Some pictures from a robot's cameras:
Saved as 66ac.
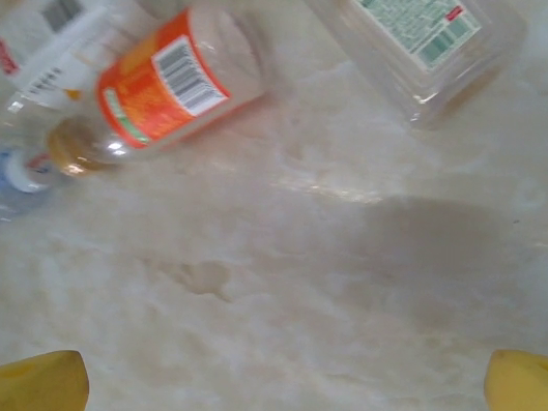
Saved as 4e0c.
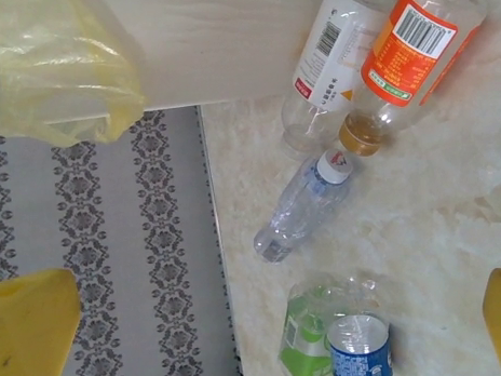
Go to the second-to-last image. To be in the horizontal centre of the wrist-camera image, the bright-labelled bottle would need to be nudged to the right.
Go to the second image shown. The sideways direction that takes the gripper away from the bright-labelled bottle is left.
